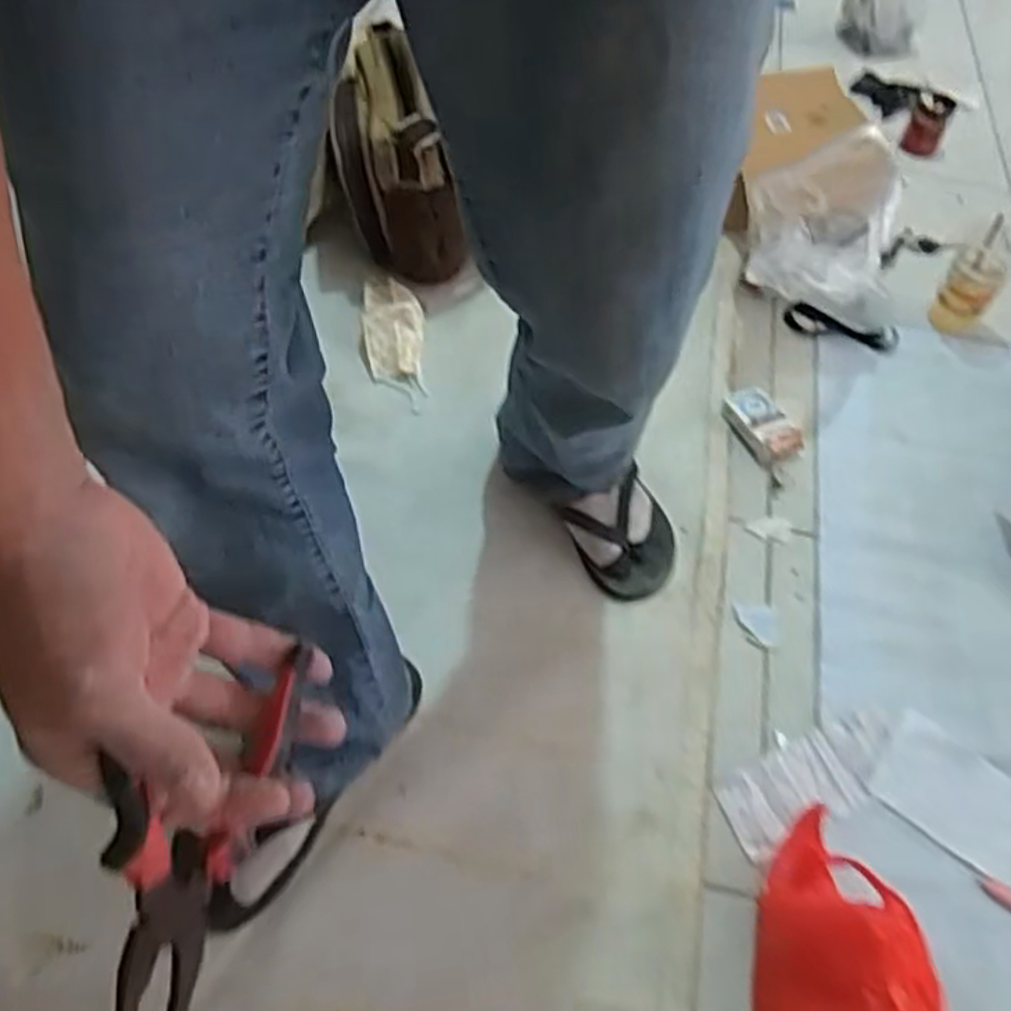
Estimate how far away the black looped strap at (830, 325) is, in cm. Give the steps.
Endpoints: (782, 313), (895, 347)
Physical size ~ 16.4 cm
Size in pixels = sqrt((895 - 782)**2 + (347 - 313)**2) = 118 px
Focal length ~ 870 px
Distance = focal length * physical size / size in pixels = 870 * 16.4 / 118 = 120.9 cm
